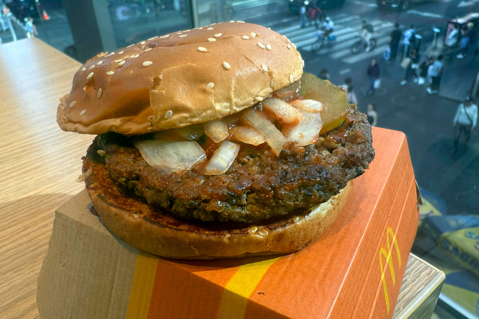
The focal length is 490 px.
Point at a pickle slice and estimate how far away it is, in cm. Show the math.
Pixel: (326, 98)
Edge pixels: (304, 73), (342, 122)
Size in pixels = √((342 - 304)² + (122 - 73)²) = 62 px
True size ≈ 2.5 cm
Distance from the camera = focal length × true size / size in pixels = 490 × 2.5 / 62 = 19.8 cm
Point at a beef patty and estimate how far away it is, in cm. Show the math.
Pixel: (246, 175)
Edge pixels: (86, 165), (373, 158)
Size in pixels = √((373 - 86)² + (165 - 158)²) = 287 px
True size ≈ 10.0 cm
Distance from the camera = focal length × true size / size in pixels = 490 × 10.0 / 287 = 17.1 cm
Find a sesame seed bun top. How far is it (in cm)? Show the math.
Pixel: (179, 80)
Edge pixels: (58, 108), (296, 51)
Size in pixels = √((296 - 58)² + (108 - 51)²) = 245 px
True size ≈ 8.9 cm
Distance from the camera = focal length × true size / size in pixels = 490 × 8.9 / 245 = 17.8 cm
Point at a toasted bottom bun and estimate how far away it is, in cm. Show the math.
Pixel: (204, 234)
Edge pixels: (100, 216), (319, 236)
Size in pixels = √((319 - 100)² + (236 - 216)²) = 220 px
True size ≈ 7.8 cm
Distance from the camera = focal length × true size / size in pixels = 490 × 7.8 / 220 = 17.4 cm
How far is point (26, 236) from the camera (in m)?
0.245
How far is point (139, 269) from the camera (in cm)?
18.5
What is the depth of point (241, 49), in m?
0.182
